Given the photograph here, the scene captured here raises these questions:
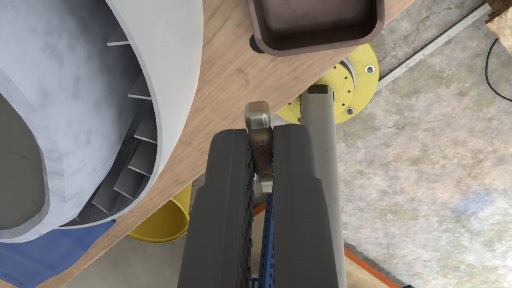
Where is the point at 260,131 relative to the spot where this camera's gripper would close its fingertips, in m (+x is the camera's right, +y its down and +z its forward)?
(-0.001, -0.005, -0.008)

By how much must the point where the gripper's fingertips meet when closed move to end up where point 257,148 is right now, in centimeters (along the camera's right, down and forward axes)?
(-0.2, 0.0, -0.7)

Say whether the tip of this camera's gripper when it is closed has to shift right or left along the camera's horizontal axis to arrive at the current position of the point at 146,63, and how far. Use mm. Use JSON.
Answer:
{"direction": "left", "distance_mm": 47}

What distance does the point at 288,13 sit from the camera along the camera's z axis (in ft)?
1.023

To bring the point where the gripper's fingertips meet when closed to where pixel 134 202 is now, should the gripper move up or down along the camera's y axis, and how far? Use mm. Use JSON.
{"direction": "down", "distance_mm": 33}

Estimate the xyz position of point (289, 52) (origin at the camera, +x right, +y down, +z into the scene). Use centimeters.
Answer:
(2.3, -6.3, 30.3)

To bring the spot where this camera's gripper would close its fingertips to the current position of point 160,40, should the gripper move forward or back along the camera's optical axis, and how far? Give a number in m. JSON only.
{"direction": "forward", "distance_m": 0.057}

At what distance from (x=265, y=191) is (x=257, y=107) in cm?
3.0

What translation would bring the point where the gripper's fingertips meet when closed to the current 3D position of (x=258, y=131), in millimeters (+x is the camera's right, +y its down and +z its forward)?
(-1, -5, -8)

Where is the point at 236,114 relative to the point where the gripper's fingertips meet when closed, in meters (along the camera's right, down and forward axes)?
(-0.019, -0.026, 0.246)

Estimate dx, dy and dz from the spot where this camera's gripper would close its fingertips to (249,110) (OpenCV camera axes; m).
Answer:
(-0.004, -0.010, -0.012)

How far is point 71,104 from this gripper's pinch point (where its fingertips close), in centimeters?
9.2

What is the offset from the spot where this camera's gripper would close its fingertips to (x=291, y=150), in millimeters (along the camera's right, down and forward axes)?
(7, 1, -17)

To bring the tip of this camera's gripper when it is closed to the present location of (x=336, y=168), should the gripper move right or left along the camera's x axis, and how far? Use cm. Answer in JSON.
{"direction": "right", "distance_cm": 17.9}

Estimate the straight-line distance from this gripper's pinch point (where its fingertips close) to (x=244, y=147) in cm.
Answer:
1.3

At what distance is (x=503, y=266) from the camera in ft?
6.067

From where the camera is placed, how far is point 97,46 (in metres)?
0.189

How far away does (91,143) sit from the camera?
0.651 feet
